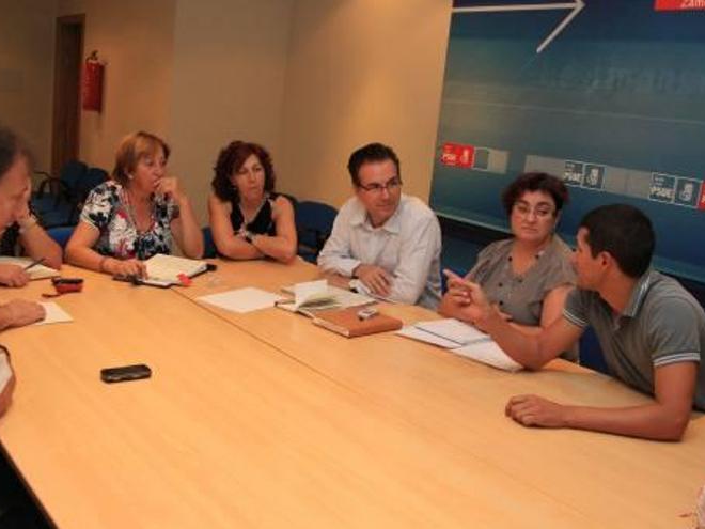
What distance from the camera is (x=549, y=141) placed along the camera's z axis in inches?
151

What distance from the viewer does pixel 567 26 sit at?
3.73m

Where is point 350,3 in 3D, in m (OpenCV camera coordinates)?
(-0.01, -1.99, 5.32)

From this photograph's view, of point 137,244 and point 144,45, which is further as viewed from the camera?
point 144,45

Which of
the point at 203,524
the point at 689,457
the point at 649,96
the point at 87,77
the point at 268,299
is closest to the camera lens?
the point at 203,524

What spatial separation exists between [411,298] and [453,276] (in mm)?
592

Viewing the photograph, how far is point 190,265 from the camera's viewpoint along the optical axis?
10.1ft

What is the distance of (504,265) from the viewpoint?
2.75 meters

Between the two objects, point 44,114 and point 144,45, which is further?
point 44,114

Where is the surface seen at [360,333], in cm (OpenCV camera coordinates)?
(3, 24, 241)

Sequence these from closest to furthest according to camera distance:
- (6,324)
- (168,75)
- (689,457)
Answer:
(689,457)
(6,324)
(168,75)

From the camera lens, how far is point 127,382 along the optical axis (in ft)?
6.20

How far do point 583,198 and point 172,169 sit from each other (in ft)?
11.3

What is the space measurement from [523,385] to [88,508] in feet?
4.14

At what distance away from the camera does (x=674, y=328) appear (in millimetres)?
1758

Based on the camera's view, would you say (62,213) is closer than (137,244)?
No

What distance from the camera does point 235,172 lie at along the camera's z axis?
346cm

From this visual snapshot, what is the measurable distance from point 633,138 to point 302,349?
2161 millimetres

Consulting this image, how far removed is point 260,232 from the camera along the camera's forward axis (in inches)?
141

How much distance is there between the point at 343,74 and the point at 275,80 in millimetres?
910

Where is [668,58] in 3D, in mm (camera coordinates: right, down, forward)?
(1514, -990, 3263)

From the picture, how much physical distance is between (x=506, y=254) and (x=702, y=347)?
1022 mm

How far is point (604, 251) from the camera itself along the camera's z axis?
1.86 metres
